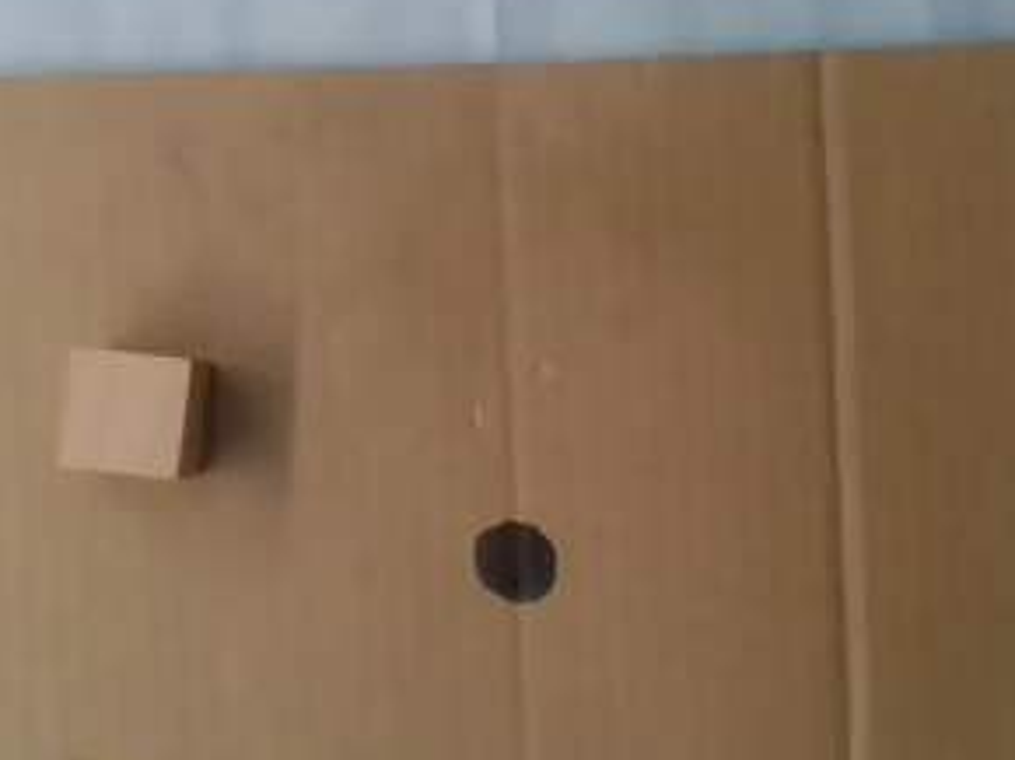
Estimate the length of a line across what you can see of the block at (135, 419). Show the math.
Physical size ~ 2.9 cm
Opposite edges: (130, 473), (143, 354)
Size in the image = sqrt((143 - 130)**2 + (473 - 354)**2) = 120 px
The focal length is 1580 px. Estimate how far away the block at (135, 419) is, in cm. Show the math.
Depth = focal length * physical size / size in the image = 1580 * 2.9 / 120 = 38.2 cm
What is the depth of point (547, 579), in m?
0.41
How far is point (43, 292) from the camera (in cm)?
41.3
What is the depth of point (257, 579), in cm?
41.3
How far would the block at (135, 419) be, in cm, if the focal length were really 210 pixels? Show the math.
Depth = focal length * physical size / size in the image = 210 * 2.9 / 120 = 5.1 cm
